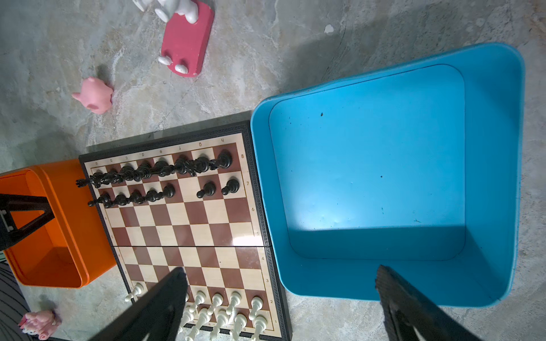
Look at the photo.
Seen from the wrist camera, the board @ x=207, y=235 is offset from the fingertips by 9.7 centimetres left.
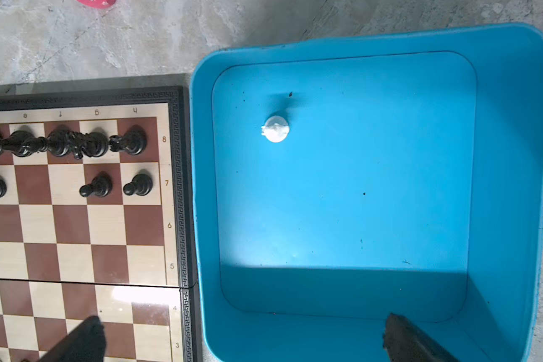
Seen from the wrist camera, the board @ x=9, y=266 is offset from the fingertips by 19.9 centimetres left.
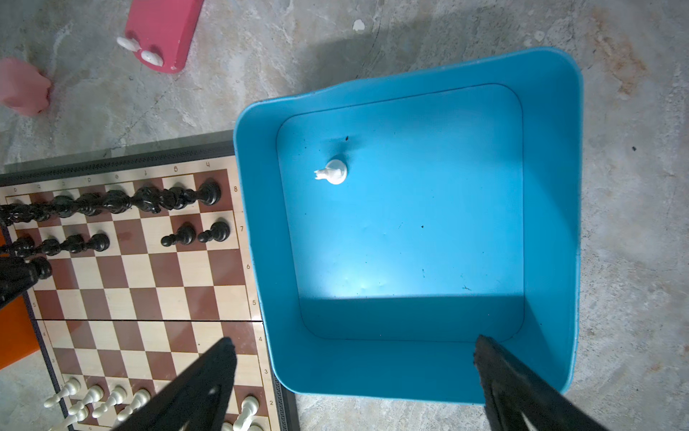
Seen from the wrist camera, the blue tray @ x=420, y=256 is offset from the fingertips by 5.5 centimetres right.
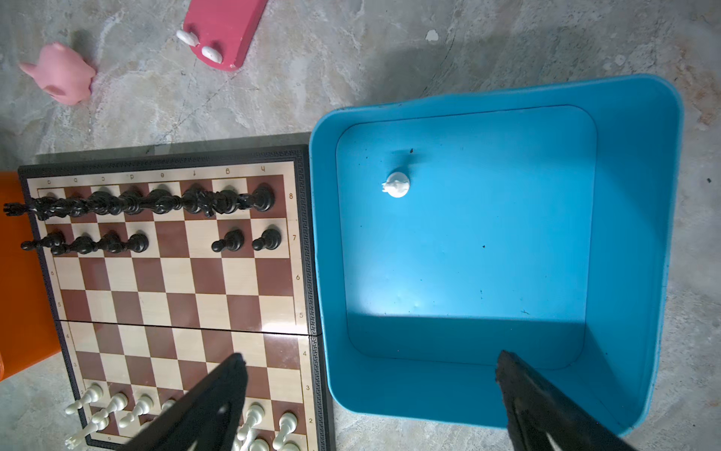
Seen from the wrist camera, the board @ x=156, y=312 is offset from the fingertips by 19.8 centimetres left.
